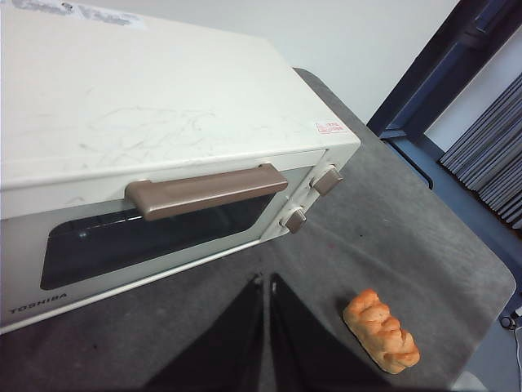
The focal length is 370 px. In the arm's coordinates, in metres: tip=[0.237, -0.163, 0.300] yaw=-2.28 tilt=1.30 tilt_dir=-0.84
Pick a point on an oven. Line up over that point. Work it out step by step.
Oven: at (163, 147)
Going straight down, the gripper lands: below the picture
Offset right in the picture ≈ -0.054 m
Offset up in the picture ≈ 0.142 m
Picture right, in the arm's axes = (cos(yaw), sin(yaw)) = (cos(-2.28), sin(-2.28)) = (-0.651, -0.759)
Picture up, in the arm's axes = (-sin(yaw), cos(yaw)) = (0.759, -0.651)
Move = offset right · picture right + offset up · picture up = -0.054 · (-0.651, -0.759) + 0.142 · (0.759, -0.651) = (0.143, -0.051) m
Target = tip + move = (0.237, -0.163) + (0.143, -0.051) = (0.380, -0.214) m
Distance to move = √(0.143² + (-0.051)²) = 0.152 m
Already lined up (within 0.02 m)? 0.152 ≥ 0.02, so no
